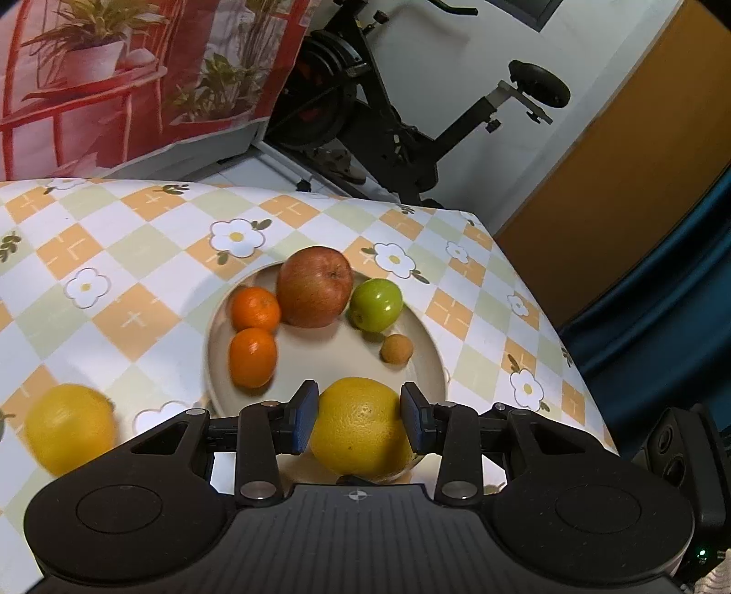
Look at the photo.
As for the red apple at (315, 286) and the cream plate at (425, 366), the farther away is the cream plate.
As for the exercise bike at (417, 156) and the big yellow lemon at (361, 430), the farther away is the exercise bike.
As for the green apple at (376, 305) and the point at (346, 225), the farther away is the point at (346, 225).
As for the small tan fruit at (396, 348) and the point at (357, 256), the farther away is the point at (357, 256).
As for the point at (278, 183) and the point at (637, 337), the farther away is the point at (278, 183).
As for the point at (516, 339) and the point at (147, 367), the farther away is the point at (516, 339).
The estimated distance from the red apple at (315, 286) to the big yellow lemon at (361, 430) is 12.8cm.
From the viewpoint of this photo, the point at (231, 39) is 65.3cm away.
